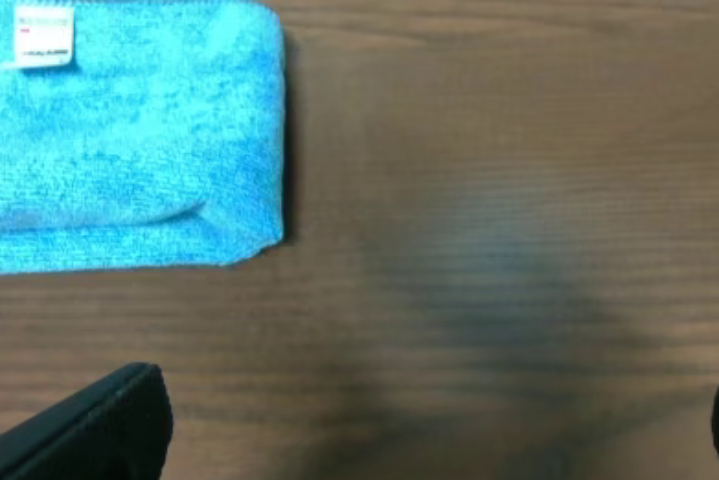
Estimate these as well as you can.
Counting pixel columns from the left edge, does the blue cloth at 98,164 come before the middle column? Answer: Yes
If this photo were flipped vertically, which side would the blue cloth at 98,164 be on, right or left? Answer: Left
